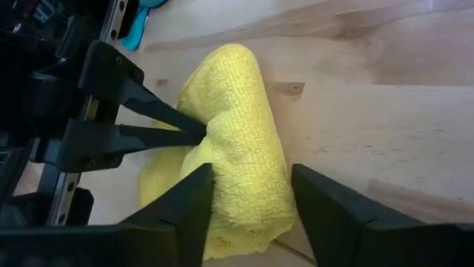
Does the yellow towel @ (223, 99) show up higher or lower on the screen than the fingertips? Higher.
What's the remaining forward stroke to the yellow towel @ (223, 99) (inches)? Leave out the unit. 1.1
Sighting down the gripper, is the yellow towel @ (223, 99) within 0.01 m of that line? No.
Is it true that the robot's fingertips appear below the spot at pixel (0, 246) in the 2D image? No.
